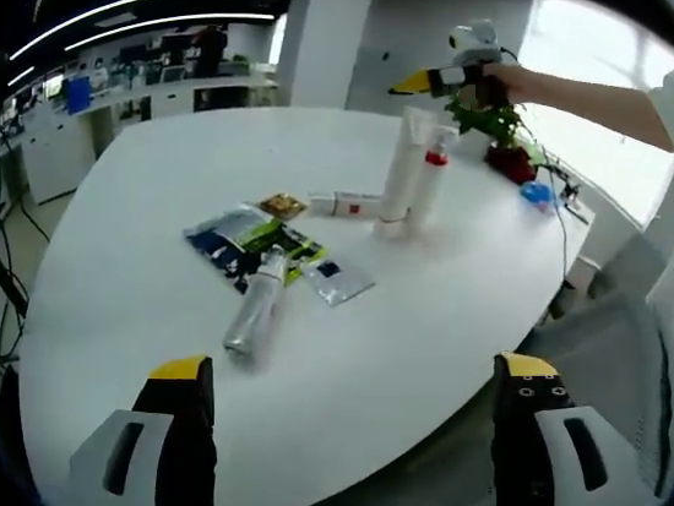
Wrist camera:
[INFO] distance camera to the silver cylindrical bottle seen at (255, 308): 0.209 m.
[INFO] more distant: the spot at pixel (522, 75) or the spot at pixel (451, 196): The spot at pixel (451, 196).
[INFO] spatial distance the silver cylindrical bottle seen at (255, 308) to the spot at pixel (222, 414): 0.096 m.
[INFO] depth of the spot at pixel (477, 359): 0.233 m.
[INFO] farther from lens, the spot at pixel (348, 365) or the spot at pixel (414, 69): The spot at pixel (414, 69).
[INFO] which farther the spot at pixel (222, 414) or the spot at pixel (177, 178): The spot at pixel (177, 178).
